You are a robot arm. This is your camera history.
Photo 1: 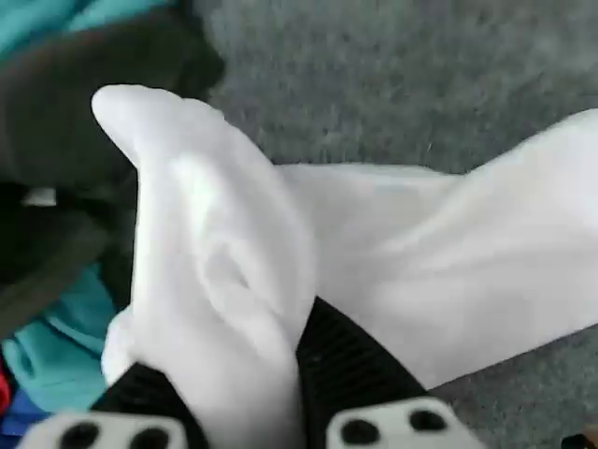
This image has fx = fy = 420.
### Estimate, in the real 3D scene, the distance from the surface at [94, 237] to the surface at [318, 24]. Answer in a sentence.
The vector from the surface at [94, 237] to the surface at [318, 24] has a length of 160 millimeters.

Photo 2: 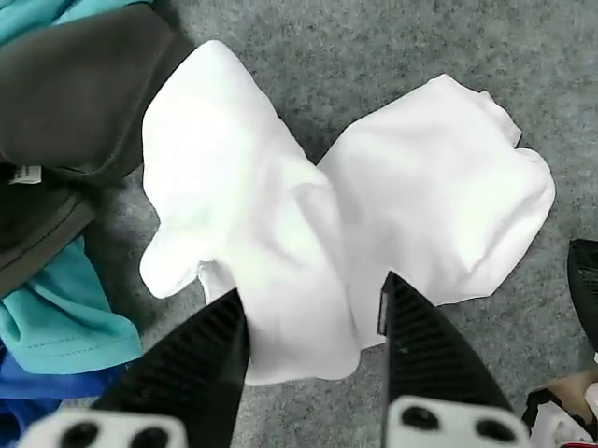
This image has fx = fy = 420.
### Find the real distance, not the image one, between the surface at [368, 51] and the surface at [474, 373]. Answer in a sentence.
From the surface at [368, 51] to the surface at [474, 373] it is 216 millimeters.

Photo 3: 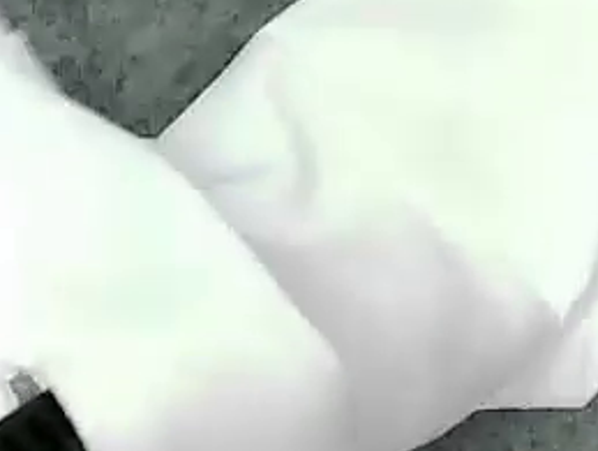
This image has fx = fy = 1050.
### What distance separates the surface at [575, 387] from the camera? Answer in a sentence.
The surface at [575, 387] sits 252 millimeters from the camera.

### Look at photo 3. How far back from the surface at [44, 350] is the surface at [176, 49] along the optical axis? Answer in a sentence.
The additional distance from the camera to the surface at [176, 49], beyond the surface at [44, 350], is 155 millimeters.

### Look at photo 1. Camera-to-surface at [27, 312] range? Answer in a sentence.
The surface at [27, 312] lies at roughly 189 millimeters from the camera.

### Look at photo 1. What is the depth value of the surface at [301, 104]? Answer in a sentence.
The distance between the lens and the surface at [301, 104] is 233 millimeters.

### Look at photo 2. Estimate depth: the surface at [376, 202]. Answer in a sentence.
The surface at [376, 202] is at a depth of 221 millimeters.

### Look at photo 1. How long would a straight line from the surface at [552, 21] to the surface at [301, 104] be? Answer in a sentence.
As the crow flies, the surface at [552, 21] to the surface at [301, 104] is 139 millimeters.

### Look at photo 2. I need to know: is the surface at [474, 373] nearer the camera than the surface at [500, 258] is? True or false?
True

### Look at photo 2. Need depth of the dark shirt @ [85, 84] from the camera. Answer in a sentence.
The dark shirt @ [85, 84] is at a depth of 218 millimeters.

